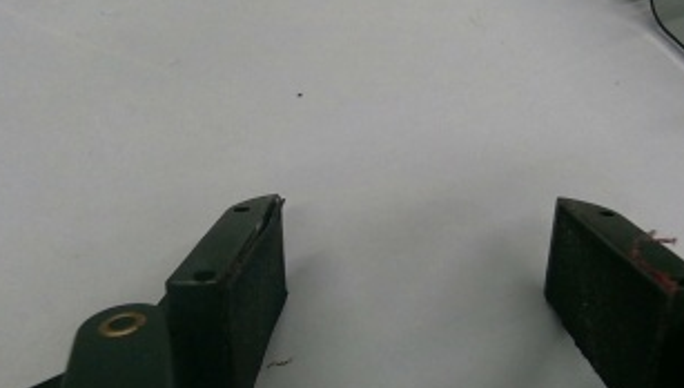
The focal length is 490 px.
Q1. Find the depth of pixel <67, 215>. I need it in cm. Digits only.
A1. 12.1

Q2. What distance is pixel <152, 181> from the camera at? I need it in cm. Digits only.
A2. 12.5

Q3. Would you say pixel <237, 41> is behind pixel <232, 264>, depth-wise, from the camera's view? (Y/N)
A3. Y.

Q4. depth from camera for pixel <270, 228>
I need it in cm. Digits only.
A4. 8.4

Q5. Tell me how far into the scene pixel <417, 226> sits, measured from the camera. I need it in cm. Digits only.
A5. 11.5

Q6. Find the distance between pixel <152, 181> and pixel <67, 215>. I need it in cm. Digits only.
A6. 2.1

Q7. What distance is pixel <604, 375> from the camera at? I need it in cm. Digits only.
A7. 7.4

Q8. Tell me how far it is between pixel <417, 226> and pixel <604, 375>. I need it in cm. Digits only.
A8. 5.2

